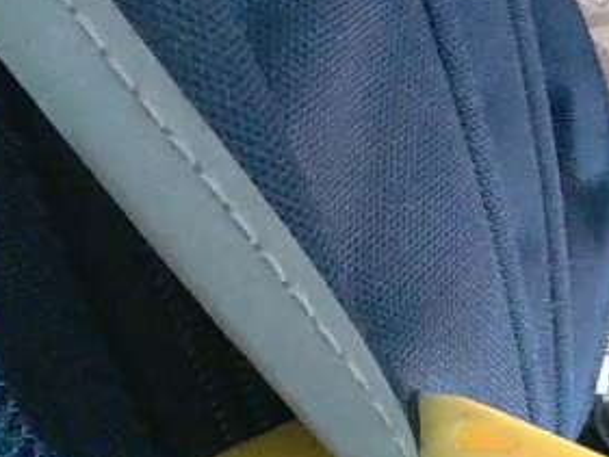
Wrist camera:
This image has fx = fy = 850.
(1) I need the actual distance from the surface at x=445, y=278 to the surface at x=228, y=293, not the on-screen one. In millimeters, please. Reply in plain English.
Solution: Straight-line distance, the surface at x=445, y=278 to the surface at x=228, y=293: 39 mm.
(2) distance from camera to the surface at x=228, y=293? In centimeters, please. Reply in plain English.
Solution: The depth of the surface at x=228, y=293 is 6.4 cm.
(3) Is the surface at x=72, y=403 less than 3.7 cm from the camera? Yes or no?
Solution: no
